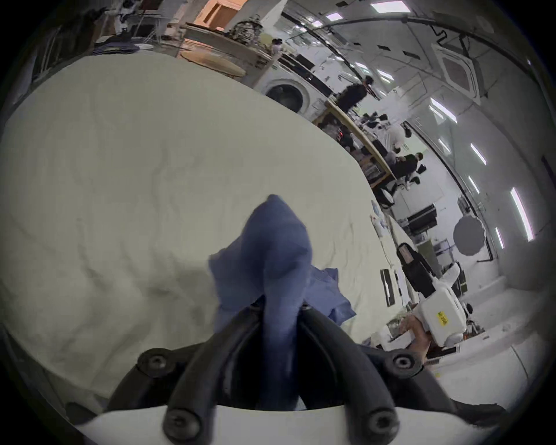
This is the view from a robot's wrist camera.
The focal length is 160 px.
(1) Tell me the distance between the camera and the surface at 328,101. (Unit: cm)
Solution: 120.4
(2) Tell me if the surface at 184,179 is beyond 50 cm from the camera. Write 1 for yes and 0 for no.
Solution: 0
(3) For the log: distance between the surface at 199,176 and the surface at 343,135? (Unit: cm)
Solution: 447.8
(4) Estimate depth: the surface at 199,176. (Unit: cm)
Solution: 27.8
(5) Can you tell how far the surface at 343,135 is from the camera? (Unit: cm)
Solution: 371.1
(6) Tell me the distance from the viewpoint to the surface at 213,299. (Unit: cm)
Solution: 20.6
